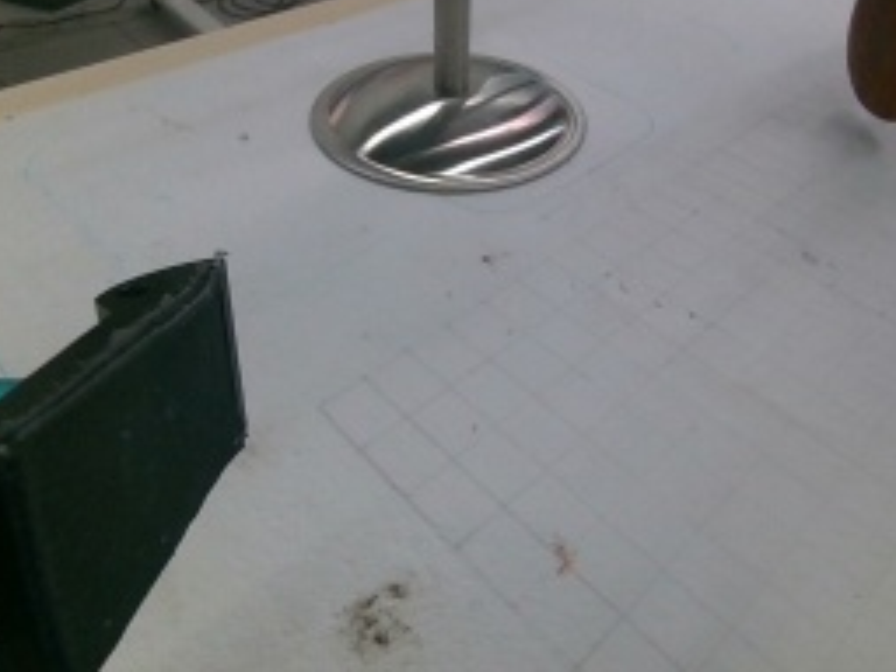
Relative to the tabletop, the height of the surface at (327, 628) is 0 mm.
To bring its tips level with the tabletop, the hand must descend 136 mm.
